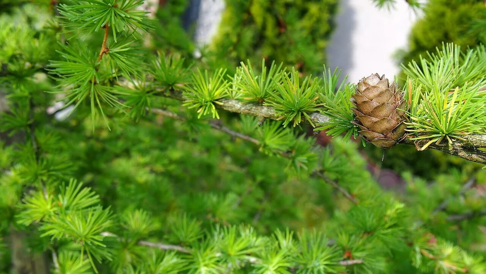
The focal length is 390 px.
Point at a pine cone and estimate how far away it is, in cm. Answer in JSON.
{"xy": [379, 111], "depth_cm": 16.0}
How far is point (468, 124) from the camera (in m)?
0.16
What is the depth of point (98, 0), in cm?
16.8
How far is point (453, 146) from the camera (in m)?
0.16
